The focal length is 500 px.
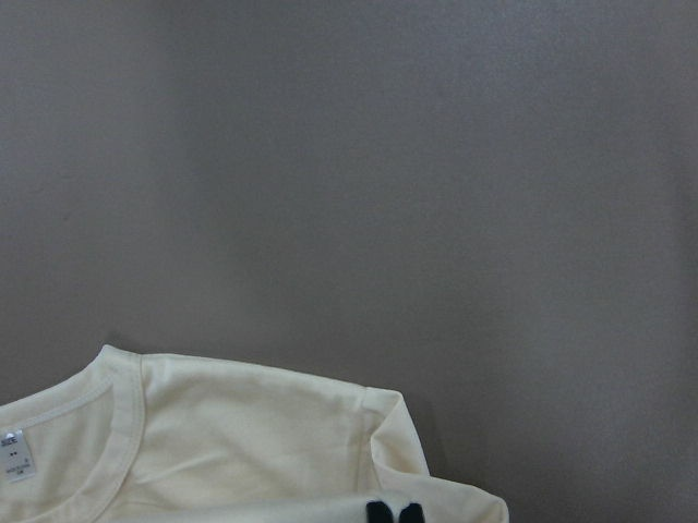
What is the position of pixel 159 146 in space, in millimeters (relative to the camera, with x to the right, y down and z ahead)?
(-94, -56, 249)

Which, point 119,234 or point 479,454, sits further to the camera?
point 119,234

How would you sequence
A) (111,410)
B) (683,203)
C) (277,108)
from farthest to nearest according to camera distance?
1. (111,410)
2. (277,108)
3. (683,203)

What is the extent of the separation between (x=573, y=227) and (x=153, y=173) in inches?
7.80

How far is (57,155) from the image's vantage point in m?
0.261

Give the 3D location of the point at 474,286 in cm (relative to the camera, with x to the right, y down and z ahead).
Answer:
(5.5, 1.2, 22.2)

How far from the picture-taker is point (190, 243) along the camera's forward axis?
24.9 cm

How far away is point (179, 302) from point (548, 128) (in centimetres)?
19.0

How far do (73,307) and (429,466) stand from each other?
197 millimetres

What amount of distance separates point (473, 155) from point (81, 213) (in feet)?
0.651

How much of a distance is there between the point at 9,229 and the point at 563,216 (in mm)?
279

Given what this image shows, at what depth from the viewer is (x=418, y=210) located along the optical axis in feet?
0.739

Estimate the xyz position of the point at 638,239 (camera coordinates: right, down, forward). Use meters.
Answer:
(0.120, -0.009, 0.210)

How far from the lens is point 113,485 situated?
0.848 ft

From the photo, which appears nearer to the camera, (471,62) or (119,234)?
(471,62)

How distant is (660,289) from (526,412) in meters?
0.076

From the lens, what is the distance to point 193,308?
250mm

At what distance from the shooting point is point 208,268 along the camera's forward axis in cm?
24.8

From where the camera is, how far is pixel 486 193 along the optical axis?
0.721 feet

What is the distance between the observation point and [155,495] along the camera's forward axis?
0.250 m

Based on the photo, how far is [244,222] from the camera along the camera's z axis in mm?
243

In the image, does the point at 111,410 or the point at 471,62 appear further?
the point at 111,410

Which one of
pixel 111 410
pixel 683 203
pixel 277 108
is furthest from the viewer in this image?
pixel 111 410
